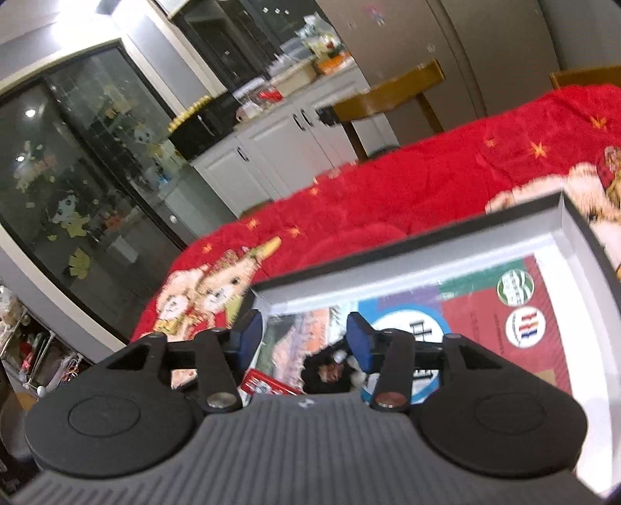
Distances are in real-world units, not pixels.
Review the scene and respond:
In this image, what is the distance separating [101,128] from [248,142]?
3.508ft

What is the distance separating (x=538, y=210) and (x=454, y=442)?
21.7 centimetres

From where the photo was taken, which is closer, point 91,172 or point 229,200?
point 91,172

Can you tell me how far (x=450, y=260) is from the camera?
0.724 ft

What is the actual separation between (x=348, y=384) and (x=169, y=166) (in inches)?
85.91

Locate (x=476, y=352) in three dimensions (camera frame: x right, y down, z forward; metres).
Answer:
(0.051, 0.032, 0.073)

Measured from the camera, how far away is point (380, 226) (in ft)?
1.061

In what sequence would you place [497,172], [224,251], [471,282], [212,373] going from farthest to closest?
[224,251] > [497,172] > [471,282] > [212,373]

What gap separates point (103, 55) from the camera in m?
1.477

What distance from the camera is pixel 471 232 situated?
206 mm

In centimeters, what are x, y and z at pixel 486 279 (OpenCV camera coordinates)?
(13.9, 2.6, 19.1)

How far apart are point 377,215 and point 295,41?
1751 millimetres

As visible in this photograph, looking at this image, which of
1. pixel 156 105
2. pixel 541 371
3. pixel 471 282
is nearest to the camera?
pixel 541 371

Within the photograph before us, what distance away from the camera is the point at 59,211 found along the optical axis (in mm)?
1171

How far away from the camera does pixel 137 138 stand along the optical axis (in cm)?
173.5

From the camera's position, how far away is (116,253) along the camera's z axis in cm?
147.9

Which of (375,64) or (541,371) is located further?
(375,64)

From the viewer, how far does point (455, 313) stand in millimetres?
192

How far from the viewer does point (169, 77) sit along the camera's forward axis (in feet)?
6.160

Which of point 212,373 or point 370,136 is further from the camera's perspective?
point 370,136

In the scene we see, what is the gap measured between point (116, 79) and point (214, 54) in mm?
814

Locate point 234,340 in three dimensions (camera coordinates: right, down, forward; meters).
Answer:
(-0.025, 0.032, 0.094)

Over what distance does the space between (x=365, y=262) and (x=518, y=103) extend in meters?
1.281
